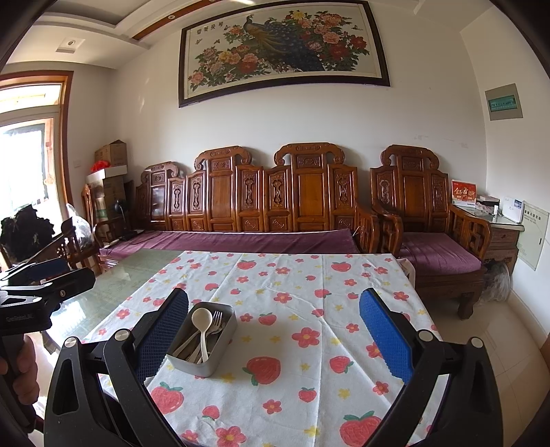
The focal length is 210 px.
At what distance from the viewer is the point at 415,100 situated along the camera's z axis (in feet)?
3.821

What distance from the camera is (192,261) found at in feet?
3.054

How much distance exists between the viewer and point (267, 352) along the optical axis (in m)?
0.440

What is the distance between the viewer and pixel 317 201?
151.0 cm

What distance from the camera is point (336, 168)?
1.453 metres

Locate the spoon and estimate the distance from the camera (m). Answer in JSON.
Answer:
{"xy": [201, 317], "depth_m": 0.498}

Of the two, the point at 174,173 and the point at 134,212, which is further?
the point at 134,212

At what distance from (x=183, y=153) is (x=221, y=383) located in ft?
6.122

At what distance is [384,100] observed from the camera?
124.1 centimetres

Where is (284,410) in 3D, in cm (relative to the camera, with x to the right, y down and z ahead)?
(2.1, 33.3, 29.2)

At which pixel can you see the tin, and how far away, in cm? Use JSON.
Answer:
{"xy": [193, 365], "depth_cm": 35.0}

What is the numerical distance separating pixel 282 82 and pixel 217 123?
0.641m

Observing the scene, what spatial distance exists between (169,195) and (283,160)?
109.2cm

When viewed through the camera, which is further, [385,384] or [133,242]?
[133,242]

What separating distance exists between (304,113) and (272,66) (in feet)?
1.651

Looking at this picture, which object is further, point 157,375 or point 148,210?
point 148,210

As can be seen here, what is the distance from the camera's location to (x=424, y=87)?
3.591 ft

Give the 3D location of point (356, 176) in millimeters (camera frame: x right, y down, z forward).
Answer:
(604, -405, 1427)

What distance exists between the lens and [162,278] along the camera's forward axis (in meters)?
0.782
